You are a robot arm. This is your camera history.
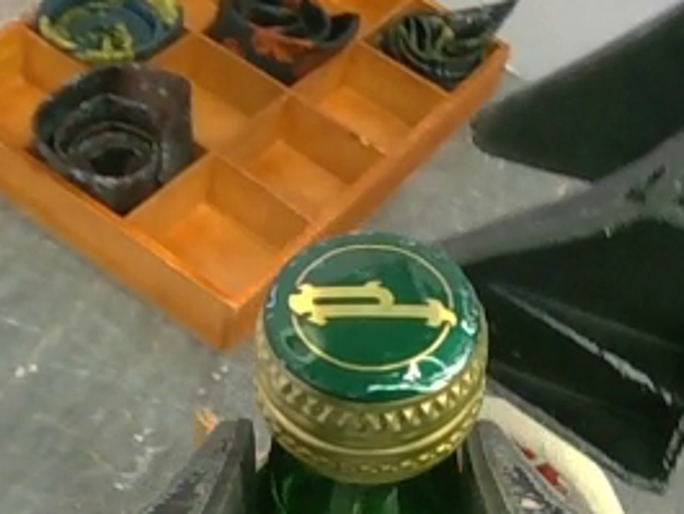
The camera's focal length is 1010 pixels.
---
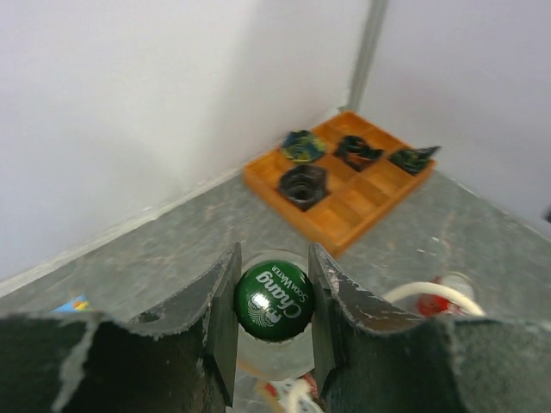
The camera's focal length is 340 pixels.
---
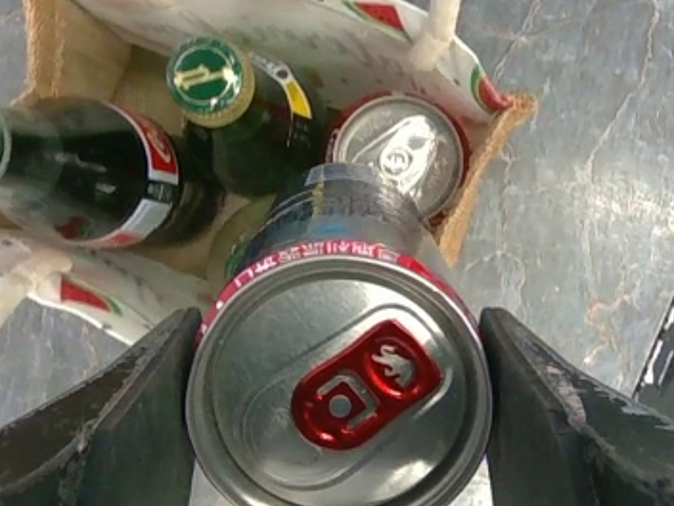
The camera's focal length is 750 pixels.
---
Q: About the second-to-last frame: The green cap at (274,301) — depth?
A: 10.9 centimetres
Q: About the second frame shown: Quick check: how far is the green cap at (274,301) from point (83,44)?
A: 45.2 centimetres
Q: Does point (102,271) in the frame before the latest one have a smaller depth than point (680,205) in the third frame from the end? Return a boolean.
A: false
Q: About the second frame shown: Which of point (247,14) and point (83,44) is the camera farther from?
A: point (247,14)
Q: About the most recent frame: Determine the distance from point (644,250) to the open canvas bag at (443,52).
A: 21.0 centimetres
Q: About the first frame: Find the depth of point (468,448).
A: 12.0 centimetres
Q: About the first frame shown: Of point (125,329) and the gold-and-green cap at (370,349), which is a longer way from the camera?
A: point (125,329)
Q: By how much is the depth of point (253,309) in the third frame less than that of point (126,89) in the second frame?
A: 35.5 centimetres
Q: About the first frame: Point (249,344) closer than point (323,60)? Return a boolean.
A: true
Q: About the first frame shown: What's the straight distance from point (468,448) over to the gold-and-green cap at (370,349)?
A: 2.2 centimetres
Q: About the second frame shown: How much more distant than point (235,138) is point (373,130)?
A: 13.3 centimetres
